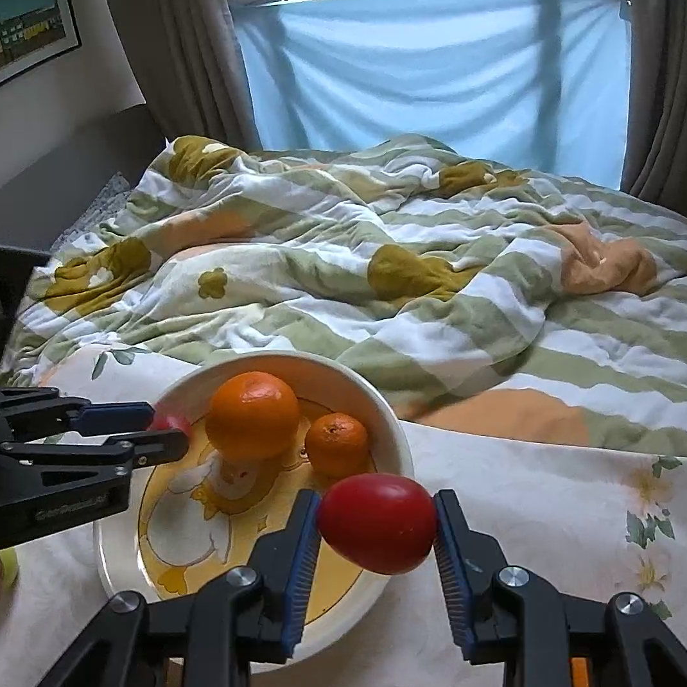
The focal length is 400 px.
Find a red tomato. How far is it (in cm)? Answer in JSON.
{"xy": [378, 519], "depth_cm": 9.8}
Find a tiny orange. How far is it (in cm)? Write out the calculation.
Pixel: (335, 441)
Endpoints: (305, 445), (368, 445)
Size in pixels = 368 − 305 = 63 px
Real size ≈ 3.5 cm
Distance = focal length × real size ÷ size in pixels = 400 × 3.5 ÷ 63 = 22.2 cm
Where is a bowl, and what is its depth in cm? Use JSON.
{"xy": [196, 516], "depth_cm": 22.3}
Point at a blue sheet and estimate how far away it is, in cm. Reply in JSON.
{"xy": [467, 81], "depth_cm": 91.2}
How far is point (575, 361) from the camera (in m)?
0.50
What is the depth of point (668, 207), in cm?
80.8
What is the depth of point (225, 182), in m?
0.78
